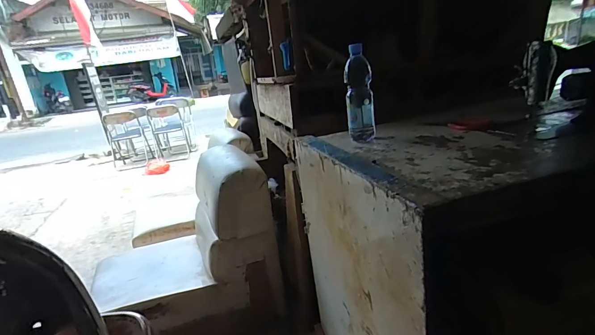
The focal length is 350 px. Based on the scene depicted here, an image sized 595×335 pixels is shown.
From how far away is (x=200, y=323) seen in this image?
1.315m

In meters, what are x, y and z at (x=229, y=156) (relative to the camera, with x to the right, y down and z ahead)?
(-0.276, -0.045, 1.408)

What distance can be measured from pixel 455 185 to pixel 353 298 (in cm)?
39.4

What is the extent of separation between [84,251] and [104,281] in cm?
106.7

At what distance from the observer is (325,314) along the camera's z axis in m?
1.092

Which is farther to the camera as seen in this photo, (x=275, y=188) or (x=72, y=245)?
(x=72, y=245)

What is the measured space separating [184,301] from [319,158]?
0.851 m

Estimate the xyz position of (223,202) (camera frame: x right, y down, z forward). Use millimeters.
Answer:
(-267, 127, 1247)

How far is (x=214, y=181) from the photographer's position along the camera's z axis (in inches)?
51.25

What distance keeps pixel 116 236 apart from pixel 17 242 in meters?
2.492

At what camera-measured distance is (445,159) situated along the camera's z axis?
661 mm

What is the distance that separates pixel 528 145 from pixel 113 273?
5.089 feet

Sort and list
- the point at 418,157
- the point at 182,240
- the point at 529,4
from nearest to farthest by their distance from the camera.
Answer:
1. the point at 418,157
2. the point at 529,4
3. the point at 182,240

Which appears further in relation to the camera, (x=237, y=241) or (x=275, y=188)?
(x=275, y=188)

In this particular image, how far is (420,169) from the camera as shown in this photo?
24.52 inches

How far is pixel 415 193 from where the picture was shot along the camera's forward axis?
508 mm

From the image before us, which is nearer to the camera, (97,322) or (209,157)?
(97,322)

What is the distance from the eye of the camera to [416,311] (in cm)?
51.4

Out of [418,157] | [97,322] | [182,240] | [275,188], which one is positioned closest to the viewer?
[97,322]

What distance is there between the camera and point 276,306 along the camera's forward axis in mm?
1390

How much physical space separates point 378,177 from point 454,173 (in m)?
0.127

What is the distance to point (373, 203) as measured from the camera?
0.585 metres

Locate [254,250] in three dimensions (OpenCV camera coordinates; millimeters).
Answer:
(-169, 326, 1352)
